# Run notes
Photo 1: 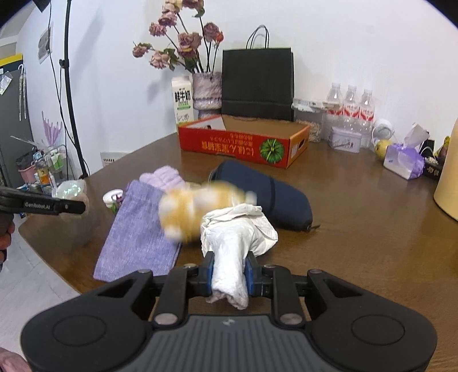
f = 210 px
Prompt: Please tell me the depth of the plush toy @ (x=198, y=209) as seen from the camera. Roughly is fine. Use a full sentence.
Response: Along the camera's viewing axis, the plush toy @ (x=198, y=209) is 8 in out.

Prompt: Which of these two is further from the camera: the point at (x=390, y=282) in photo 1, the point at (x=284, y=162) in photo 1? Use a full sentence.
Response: Comparing the point at (x=390, y=282) in photo 1 with the point at (x=284, y=162) in photo 1, the object at greater depth is the point at (x=284, y=162) in photo 1.

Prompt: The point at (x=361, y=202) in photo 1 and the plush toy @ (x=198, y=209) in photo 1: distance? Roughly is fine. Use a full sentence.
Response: The segment joining the point at (x=361, y=202) in photo 1 and the plush toy @ (x=198, y=209) in photo 1 has a length of 12 in.

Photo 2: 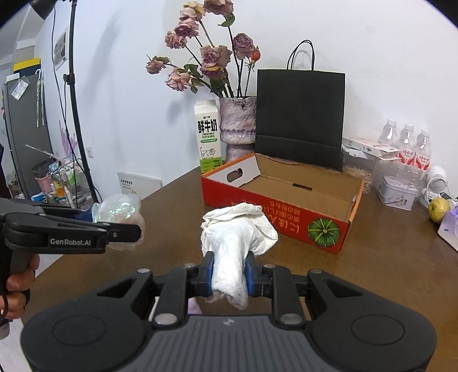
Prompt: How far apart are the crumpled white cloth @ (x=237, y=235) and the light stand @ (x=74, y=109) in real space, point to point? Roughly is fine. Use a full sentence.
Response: The crumpled white cloth @ (x=237, y=235) and the light stand @ (x=74, y=109) are 33 in apart.

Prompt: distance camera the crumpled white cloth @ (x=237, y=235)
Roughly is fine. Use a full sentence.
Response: The crumpled white cloth @ (x=237, y=235) lies at roughly 5 in from the camera.

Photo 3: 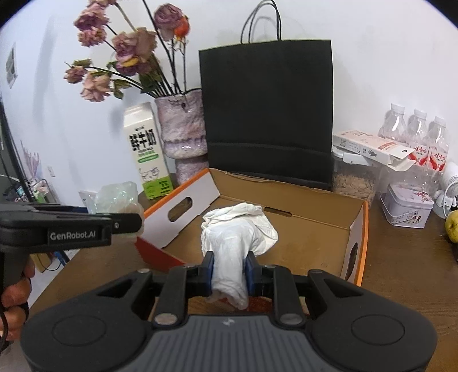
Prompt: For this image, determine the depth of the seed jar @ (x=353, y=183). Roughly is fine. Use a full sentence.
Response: The z-distance from the camera to the seed jar @ (x=353, y=183) is 14 in.

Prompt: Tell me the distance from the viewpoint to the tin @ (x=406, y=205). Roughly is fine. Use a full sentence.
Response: Along the camera's viewing axis, the tin @ (x=406, y=205) is 12 in out.

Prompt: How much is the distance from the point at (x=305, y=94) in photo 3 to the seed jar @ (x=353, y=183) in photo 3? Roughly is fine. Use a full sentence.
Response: As the crow flies, the point at (x=305, y=94) in photo 3 to the seed jar @ (x=353, y=183) in photo 3 is 8 in.

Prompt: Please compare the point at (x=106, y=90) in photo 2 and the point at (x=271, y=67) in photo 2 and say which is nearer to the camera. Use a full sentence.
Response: Out of the point at (x=106, y=90) in photo 2 and the point at (x=271, y=67) in photo 2, closest to the camera is the point at (x=271, y=67) in photo 2.

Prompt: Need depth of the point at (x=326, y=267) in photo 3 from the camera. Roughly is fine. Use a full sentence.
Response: The point at (x=326, y=267) in photo 3 appears at a camera distance of 11 in.

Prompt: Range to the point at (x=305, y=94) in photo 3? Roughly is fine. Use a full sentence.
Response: From where the picture was taken, the point at (x=305, y=94) in photo 3 is about 12 in away.

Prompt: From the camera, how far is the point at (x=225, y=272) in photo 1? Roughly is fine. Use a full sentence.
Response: The z-distance from the camera to the point at (x=225, y=272) in photo 1 is 4 in.

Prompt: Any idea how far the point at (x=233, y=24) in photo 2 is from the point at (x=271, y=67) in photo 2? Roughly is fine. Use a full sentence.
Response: The real-world distance between the point at (x=233, y=24) in photo 2 and the point at (x=271, y=67) in photo 2 is approximately 9 in.

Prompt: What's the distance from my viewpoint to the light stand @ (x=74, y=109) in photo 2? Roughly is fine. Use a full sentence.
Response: In camera coordinates, the light stand @ (x=74, y=109) in photo 2 has a depth of 23 in.

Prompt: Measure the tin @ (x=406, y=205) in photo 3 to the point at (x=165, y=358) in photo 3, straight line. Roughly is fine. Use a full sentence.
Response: The distance of the tin @ (x=406, y=205) in photo 3 from the point at (x=165, y=358) in photo 3 is about 17 in.

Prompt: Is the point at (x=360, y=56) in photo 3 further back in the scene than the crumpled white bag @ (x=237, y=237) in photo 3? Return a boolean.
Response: True

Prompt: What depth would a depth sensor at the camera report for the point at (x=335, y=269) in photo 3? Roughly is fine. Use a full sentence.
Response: Relative to the camera, the point at (x=335, y=269) in photo 3 sits at a depth of 11 in.

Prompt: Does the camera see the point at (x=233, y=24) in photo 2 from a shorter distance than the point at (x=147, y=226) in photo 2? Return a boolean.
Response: False

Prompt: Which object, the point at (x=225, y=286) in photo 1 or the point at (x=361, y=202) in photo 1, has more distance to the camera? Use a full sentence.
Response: Between the point at (x=225, y=286) in photo 1 and the point at (x=361, y=202) in photo 1, the object deeper in the scene is the point at (x=361, y=202) in photo 1.

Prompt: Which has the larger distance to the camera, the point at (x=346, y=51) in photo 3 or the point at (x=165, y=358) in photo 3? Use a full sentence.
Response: As for the point at (x=346, y=51) in photo 3 and the point at (x=165, y=358) in photo 3, the farther away is the point at (x=346, y=51) in photo 3.

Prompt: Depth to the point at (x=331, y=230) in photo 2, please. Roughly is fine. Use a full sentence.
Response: The point at (x=331, y=230) in photo 2 lies at roughly 12 in from the camera.

